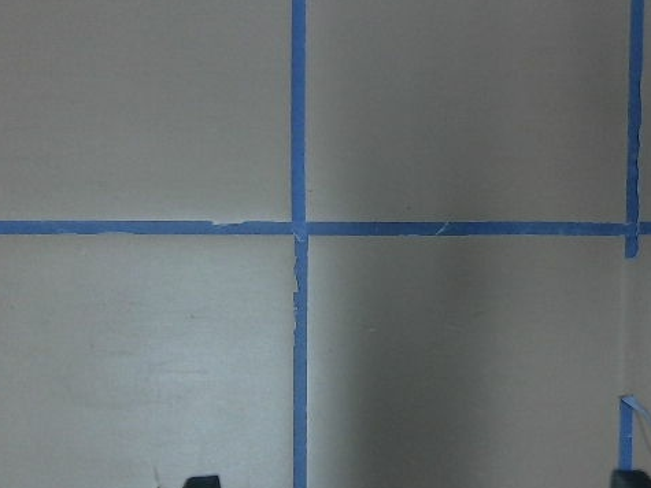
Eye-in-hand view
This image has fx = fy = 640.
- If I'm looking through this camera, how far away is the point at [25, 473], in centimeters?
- The point at [25, 473] sits about 47.7 cm away.
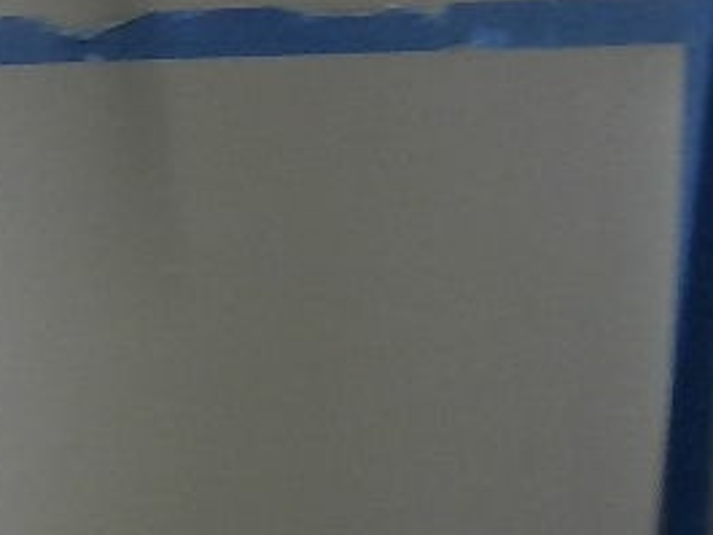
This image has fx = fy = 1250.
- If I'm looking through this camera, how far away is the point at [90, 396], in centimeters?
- The point at [90, 396] sits about 27.4 cm away.
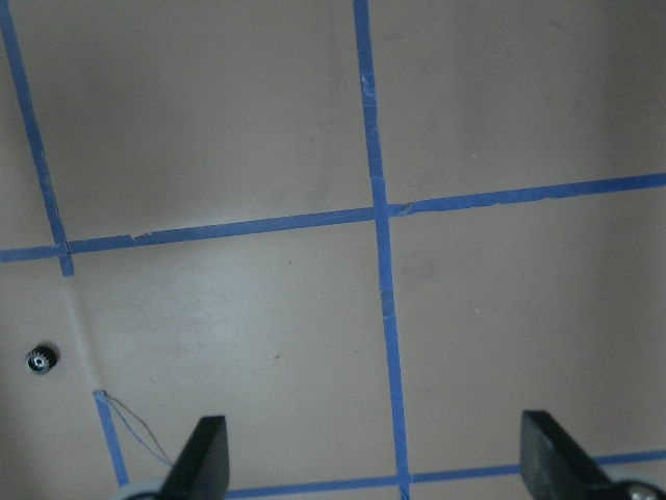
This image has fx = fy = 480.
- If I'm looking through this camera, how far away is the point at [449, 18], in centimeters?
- The point at [449, 18] sits about 32.9 cm away.
